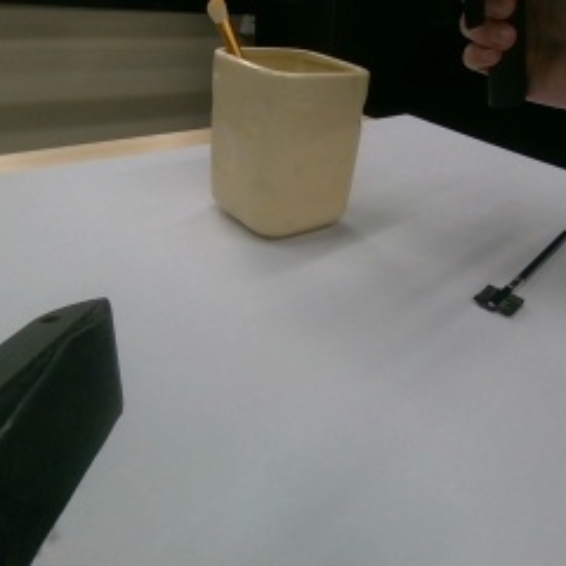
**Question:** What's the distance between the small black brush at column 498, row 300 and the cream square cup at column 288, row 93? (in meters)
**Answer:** Estimated: 0.178 m.

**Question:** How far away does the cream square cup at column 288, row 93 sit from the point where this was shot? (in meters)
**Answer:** That's 0.295 m.

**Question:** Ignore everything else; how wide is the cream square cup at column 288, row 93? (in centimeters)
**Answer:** The cream square cup at column 288, row 93: about 9.7 cm.

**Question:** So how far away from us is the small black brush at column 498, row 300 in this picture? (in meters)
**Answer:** That's 0.318 m.

